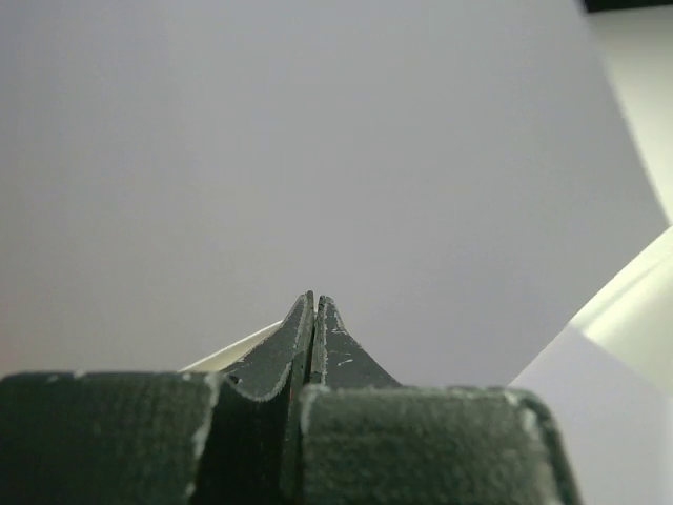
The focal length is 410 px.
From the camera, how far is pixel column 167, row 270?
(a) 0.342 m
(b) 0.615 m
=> b
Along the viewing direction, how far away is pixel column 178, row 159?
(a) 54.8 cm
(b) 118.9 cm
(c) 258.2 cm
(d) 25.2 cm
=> a
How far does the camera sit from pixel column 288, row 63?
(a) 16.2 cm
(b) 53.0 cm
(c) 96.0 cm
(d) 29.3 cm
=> b
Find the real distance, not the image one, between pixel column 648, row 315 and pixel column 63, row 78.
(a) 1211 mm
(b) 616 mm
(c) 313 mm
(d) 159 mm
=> a
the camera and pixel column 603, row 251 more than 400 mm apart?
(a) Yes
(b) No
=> a
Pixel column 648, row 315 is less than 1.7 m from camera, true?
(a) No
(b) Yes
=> b
